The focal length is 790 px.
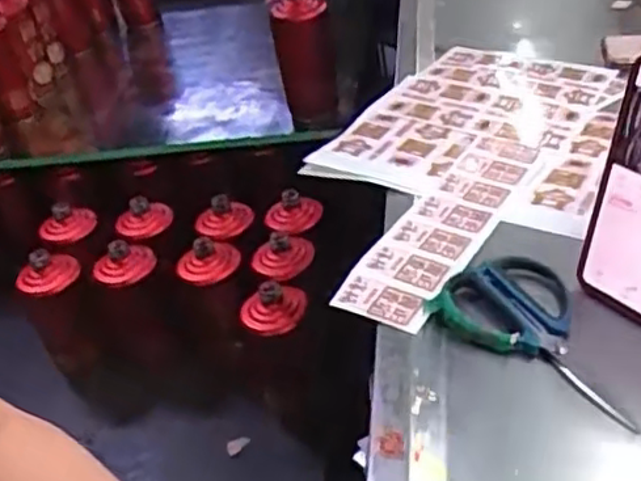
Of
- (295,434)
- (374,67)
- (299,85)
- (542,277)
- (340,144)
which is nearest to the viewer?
(542,277)

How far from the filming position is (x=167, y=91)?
1.54 m

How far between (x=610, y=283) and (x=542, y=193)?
0.15 metres

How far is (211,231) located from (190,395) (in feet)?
0.71

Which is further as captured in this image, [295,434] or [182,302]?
[182,302]

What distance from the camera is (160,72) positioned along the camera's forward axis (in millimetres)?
1557

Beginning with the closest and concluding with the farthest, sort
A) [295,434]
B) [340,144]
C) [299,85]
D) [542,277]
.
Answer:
1. [542,277]
2. [340,144]
3. [295,434]
4. [299,85]

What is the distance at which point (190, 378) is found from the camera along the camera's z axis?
3.408 ft

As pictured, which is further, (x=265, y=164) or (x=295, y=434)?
(x=265, y=164)

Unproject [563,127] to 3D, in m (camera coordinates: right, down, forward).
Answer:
(0.233, -0.109, 0.745)

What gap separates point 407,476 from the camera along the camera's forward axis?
43.7cm

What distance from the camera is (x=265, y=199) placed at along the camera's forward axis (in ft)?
4.14

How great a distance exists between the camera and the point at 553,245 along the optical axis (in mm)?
581

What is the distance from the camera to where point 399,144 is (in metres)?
0.74

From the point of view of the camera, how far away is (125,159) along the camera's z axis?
1.25 metres

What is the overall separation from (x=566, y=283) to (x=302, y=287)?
0.47 metres

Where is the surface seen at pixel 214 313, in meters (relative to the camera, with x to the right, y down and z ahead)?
(-0.138, 0.096, 1.051)

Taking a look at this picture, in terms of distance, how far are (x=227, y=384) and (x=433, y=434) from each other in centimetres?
58.3

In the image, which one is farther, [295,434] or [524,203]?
[295,434]

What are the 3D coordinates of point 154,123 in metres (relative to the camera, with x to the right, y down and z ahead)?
(-0.319, -0.224, 1.546)

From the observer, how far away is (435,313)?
0.54 meters

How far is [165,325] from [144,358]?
0.169 feet

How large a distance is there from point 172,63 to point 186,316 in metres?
0.73
